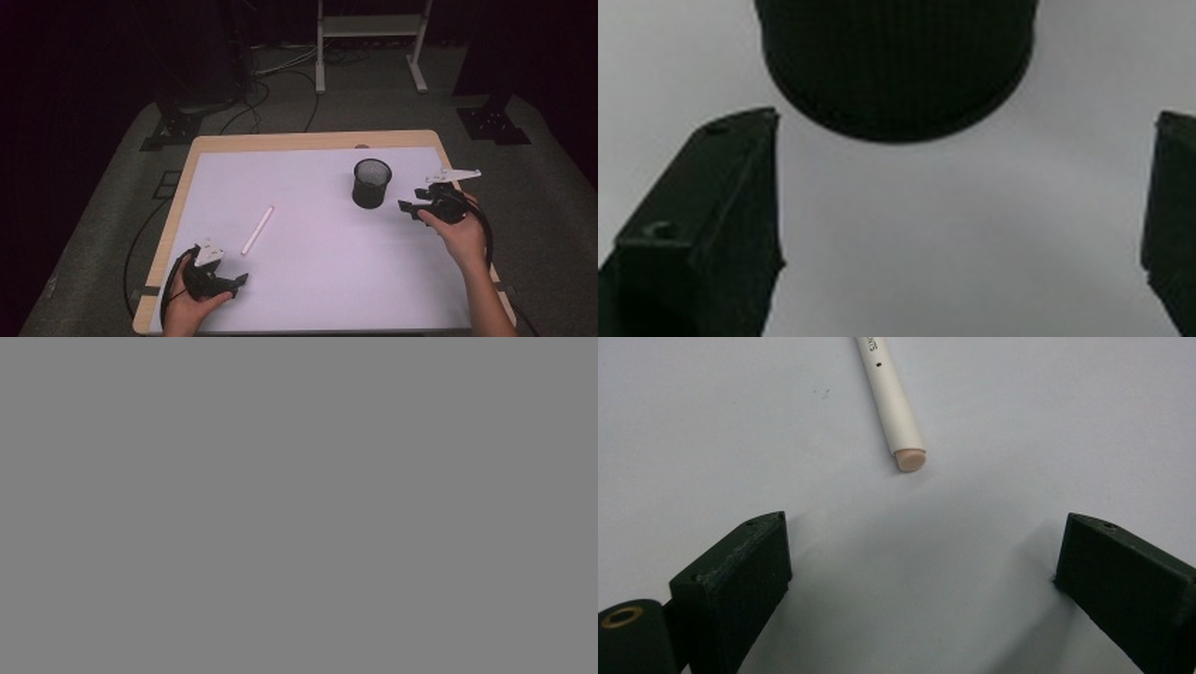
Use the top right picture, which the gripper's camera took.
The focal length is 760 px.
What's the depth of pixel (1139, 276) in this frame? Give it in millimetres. The camera is separated from pixel (1139, 276) by 196 millimeters.
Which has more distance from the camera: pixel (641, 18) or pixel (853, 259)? Comparing pixel (853, 259) with pixel (641, 18), the object at greater depth is pixel (641, 18).
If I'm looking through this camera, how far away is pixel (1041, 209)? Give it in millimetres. From the viewpoint of this photo, pixel (1041, 209) is 205 millimeters away.
